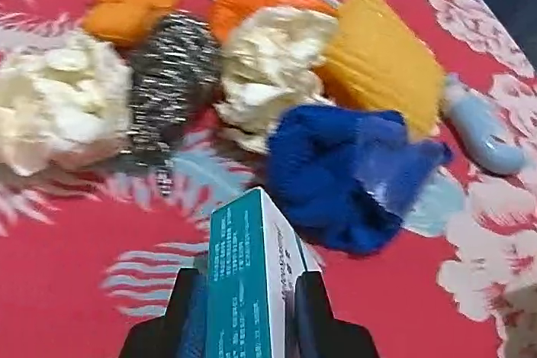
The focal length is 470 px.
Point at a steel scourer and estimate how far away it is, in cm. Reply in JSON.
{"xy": [174, 75], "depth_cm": 19.7}
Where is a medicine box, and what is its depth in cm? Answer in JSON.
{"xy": [248, 343], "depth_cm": 9.5}
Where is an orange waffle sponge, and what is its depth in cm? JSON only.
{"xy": [384, 68], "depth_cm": 23.2}
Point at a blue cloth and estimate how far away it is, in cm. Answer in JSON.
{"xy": [342, 175], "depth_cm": 18.7}
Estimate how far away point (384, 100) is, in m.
0.229
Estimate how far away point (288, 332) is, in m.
0.104
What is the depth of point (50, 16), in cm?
25.4
